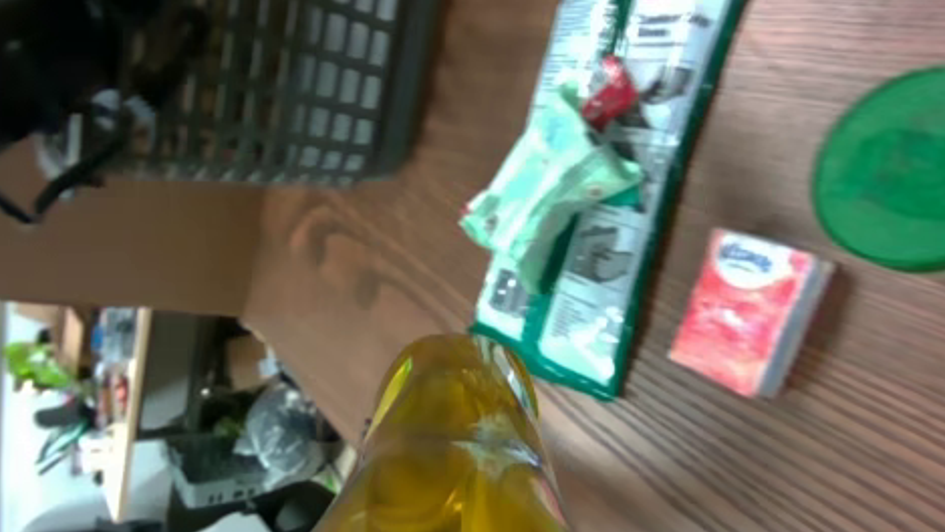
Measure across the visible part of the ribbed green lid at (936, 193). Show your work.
Actual size ≈ 6.6 cm
Opposite edges: (936, 67), (936, 271)
Size in the image = 271 − 67 = 204 px
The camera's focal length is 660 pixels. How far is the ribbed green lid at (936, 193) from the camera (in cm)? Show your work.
Depth = focal length × actual size ÷ size in the image = 660 × 6.6 ÷ 204 = 21.4 cm
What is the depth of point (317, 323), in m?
0.756
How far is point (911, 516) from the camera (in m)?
0.285
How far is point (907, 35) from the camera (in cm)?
28.8
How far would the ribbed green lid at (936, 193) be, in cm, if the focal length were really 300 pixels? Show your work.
Depth = focal length × actual size ÷ size in the image = 300 × 6.6 ÷ 204 = 9.7 cm
